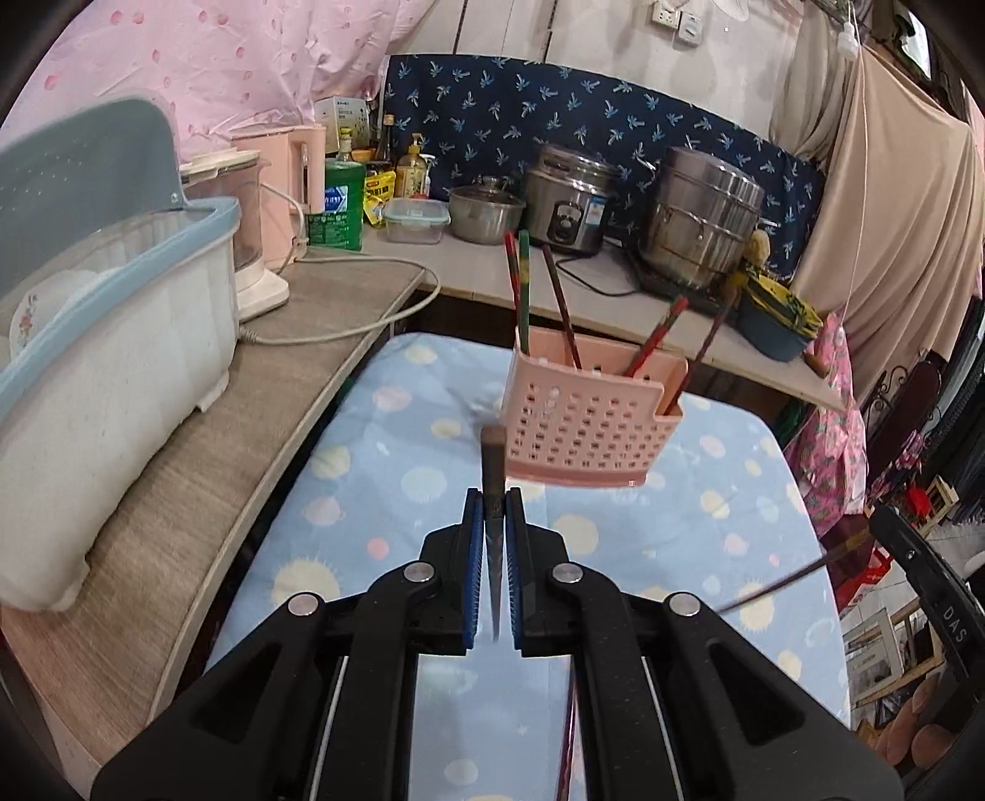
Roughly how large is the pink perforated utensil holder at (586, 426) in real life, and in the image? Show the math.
Real size ≈ 16.0 cm
Edge pixels: (579, 486), (604, 339)
Size in pixels = √((604 − 579)² + (486 − 339)²) = 149 px
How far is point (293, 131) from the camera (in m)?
0.415
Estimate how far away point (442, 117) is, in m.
0.921
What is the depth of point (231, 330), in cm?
28.9
